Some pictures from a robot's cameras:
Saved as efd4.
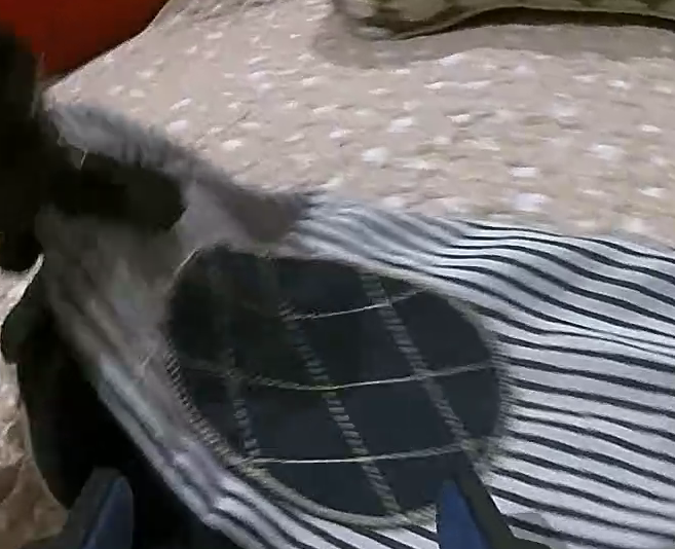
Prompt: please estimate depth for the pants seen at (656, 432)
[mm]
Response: approx. 157 millimeters

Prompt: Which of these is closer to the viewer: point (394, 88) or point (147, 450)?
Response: point (147, 450)

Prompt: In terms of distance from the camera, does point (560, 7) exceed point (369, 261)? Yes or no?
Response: yes

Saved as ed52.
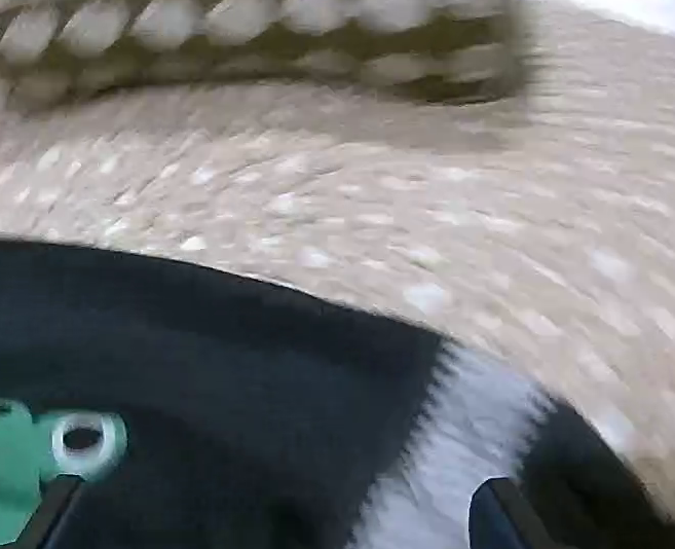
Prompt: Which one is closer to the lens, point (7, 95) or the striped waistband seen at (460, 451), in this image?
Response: the striped waistband seen at (460, 451)

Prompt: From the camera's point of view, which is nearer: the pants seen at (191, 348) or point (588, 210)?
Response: the pants seen at (191, 348)

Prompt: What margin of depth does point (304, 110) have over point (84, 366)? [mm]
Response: approx. 168 millimeters

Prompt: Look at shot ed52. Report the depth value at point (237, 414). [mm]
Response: approx. 206 millimeters

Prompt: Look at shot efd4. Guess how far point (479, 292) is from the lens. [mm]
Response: approx. 202 millimeters

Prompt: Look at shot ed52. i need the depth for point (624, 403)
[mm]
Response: approx. 222 millimeters

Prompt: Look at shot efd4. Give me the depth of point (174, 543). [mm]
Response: approx. 163 millimeters

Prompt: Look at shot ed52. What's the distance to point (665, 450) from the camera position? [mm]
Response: approx. 207 millimeters

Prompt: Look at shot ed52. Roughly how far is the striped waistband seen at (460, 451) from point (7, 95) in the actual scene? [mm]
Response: approx. 400 millimeters

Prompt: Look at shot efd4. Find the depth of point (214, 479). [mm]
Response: approx. 171 millimeters

